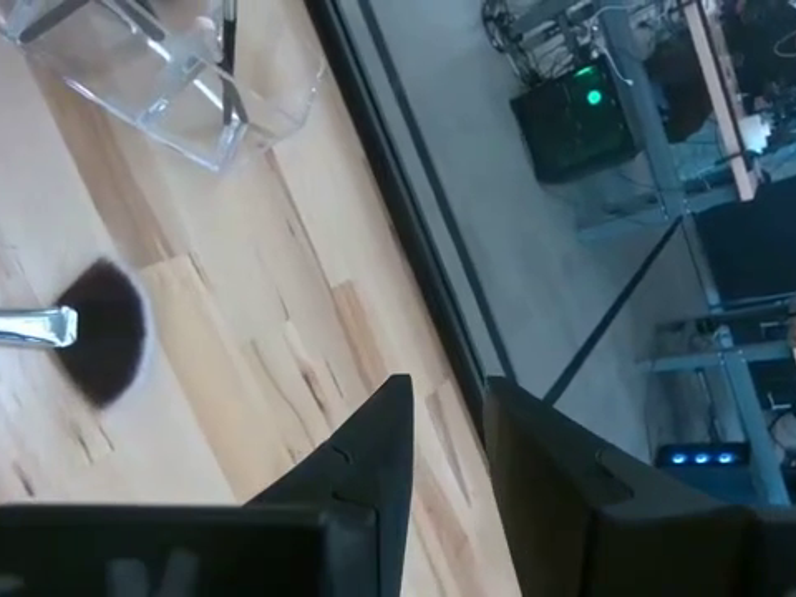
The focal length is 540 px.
<question>Does reaching the fan brush seen at (63, 329) mean moving the hand left or right?</question>
<answer>For alignment with the fan brush seen at (63, 329), the direction of travel is left.</answer>
<question>The fan brush seen at (63, 329): still ahead of the fingertips after they advance 0.084 meters in the direction they face? True or false?</question>
<answer>true</answer>
